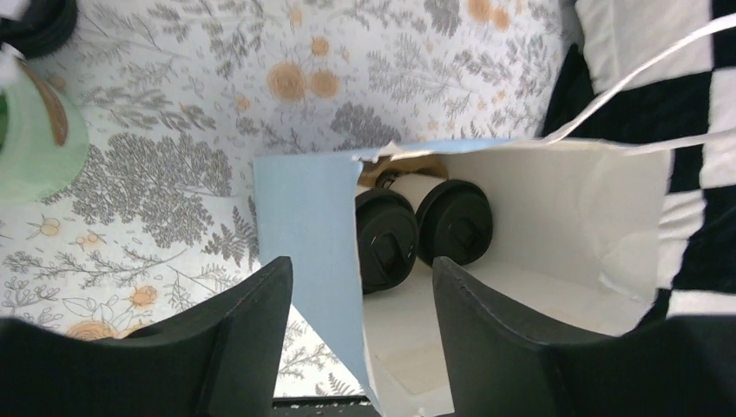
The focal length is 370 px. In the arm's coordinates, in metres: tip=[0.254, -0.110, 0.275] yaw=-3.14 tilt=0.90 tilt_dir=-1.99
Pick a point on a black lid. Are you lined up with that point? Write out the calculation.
Black lid: at (387, 225)
Where the gripper would land if lowered vertically: (339, 249)
Error right in the picture ≈ 0.078 m
Error up in the picture ≈ -0.001 m
Picture right, in the arm's axes = (cos(yaw), sin(yaw)) = (cos(-3.14), sin(-3.14)) = (-1.000, -0.002)
Picture up, in the arm's axes = (-sin(yaw), cos(yaw)) = (0.002, -1.000)
Move = error right · picture right + error up · picture up = 0.078 · (-1.000, -0.002) + (-0.001) · (0.002, -1.000) = (-0.078, 0.001) m
Goal = tip + move = (0.254, -0.110) + (-0.078, 0.001) = (0.176, -0.109) m
Length of the move = √((-0.078)² + 0.001²) = 0.078 m
Lined up (within 0.02 m)? 0.078 ≥ 0.02, so no
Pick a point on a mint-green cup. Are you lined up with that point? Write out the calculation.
Mint-green cup: at (42, 165)
Where the gripper would land if lowered vertically: (339, 249)
Error right in the picture ≈ -0.141 m
Error up in the picture ≈ 0.041 m
Picture right, in the arm's axes = (cos(yaw), sin(yaw)) = (cos(-3.14), sin(-3.14)) = (-1.000, -0.002)
Picture up, in the arm's axes = (-sin(yaw), cos(yaw)) = (0.002, -1.000)
Move = error right · picture right + error up · picture up = -0.141 · (-1.000, -0.002) + 0.041 · (0.002, -1.000) = (0.141, -0.041) m
Goal = tip + move = (0.254, -0.110) + (0.141, -0.041) = (0.395, -0.151) m
Length of the move = √(0.141² + (-0.041)²) = 0.147 m
Lined up (within 0.02 m)? 0.147 ≥ 0.02, so no
